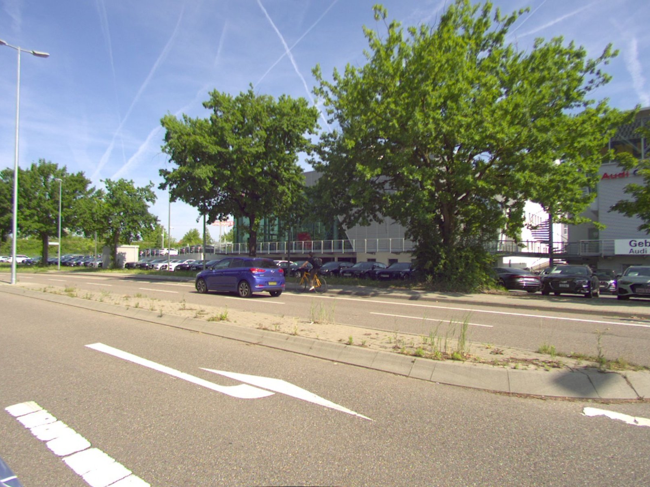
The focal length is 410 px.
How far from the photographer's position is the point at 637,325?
390 inches

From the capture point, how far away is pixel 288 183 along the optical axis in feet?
83.9

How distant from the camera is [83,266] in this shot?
1960 inches

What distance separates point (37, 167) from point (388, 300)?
56675 millimetres

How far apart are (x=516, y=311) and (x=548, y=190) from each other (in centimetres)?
513

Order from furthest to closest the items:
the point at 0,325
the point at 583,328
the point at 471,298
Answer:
the point at 471,298 → the point at 583,328 → the point at 0,325

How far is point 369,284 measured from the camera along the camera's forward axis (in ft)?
67.3

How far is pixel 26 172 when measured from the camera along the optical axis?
51.7m

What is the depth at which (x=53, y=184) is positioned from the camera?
48472mm

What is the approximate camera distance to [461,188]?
58.5 feet

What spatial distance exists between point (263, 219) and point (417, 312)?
1584 cm

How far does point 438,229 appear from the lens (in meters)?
19.2

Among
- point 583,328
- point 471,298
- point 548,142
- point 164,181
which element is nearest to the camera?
point 583,328

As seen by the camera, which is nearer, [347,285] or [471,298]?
[471,298]

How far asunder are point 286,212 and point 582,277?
15.8 metres

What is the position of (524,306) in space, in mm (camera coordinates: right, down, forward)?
(6325, 1952, 13392)

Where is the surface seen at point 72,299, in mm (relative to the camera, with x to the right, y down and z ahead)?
(-7137, 1539, 11023)

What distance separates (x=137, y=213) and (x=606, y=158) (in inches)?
1379

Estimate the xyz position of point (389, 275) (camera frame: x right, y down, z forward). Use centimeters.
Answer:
(360, 173, 2313)

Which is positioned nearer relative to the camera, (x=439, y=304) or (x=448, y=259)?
(x=439, y=304)

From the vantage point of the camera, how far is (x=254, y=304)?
12061mm

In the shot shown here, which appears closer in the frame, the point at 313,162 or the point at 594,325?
the point at 594,325

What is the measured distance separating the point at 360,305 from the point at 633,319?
7150 millimetres
